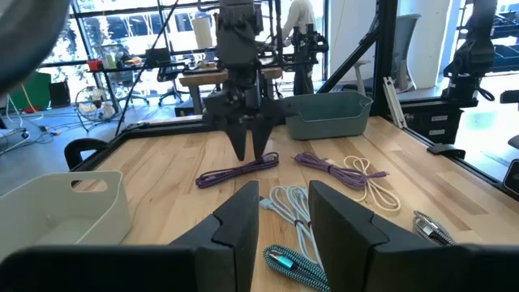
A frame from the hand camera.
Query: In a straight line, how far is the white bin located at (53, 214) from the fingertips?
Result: Estimated at 43.0 centimeters.
